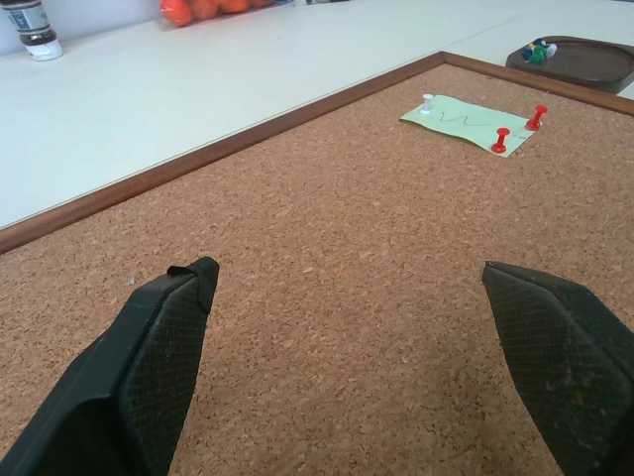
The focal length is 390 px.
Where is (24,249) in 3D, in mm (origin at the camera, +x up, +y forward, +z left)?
(-4, 188, 144)

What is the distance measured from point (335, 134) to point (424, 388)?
0.17 m

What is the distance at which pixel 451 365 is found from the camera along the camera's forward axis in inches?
5.04

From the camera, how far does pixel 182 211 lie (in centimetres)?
20.0

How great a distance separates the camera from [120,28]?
54.6 cm

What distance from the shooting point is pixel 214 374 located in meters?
0.13

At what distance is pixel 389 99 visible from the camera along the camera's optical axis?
0.28 meters

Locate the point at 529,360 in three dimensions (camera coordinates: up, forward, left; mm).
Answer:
(-25, 80, -44)

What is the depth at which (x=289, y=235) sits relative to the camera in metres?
0.18

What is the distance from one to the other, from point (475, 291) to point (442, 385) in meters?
0.04

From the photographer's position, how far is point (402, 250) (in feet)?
0.55

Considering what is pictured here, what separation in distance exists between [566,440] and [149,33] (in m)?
0.61

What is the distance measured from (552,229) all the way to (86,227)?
22.3 centimetres

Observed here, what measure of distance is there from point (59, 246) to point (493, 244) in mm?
203

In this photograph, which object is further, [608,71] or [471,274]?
[608,71]

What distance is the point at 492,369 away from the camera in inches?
4.96

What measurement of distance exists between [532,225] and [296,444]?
0.14 m

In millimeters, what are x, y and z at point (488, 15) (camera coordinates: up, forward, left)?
(274, 465, -206)

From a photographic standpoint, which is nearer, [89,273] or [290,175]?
[89,273]

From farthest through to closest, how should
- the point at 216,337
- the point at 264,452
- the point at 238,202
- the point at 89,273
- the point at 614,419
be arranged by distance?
the point at 238,202 > the point at 89,273 > the point at 216,337 > the point at 264,452 > the point at 614,419

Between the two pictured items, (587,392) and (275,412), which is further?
(275,412)

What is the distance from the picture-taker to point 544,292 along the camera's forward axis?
7.4 cm

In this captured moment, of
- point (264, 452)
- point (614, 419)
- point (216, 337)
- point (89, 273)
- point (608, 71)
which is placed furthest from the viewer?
point (608, 71)
